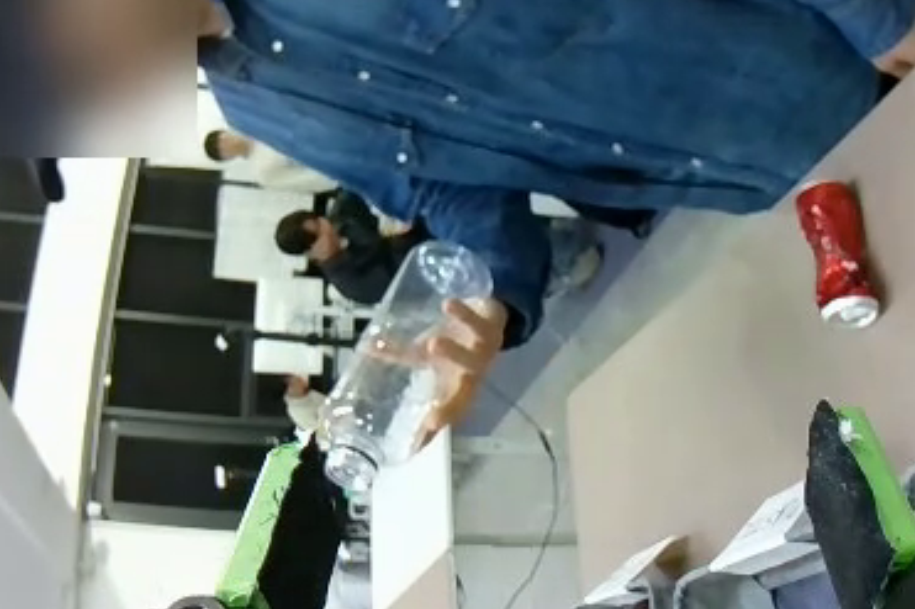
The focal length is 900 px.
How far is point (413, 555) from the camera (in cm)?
223.0
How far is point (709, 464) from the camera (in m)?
1.002
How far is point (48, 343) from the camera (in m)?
4.907
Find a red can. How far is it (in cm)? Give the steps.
Location: (832, 252)
Edges: (822, 181), (854, 325)
Apparent size = √((854 − 822)² + (325 − 181)²) = 148 px
Physical size ≈ 13.3 cm
Depth = focal length × physical size / apparent size = 900 × 13.3 / 148 = 80.9 cm
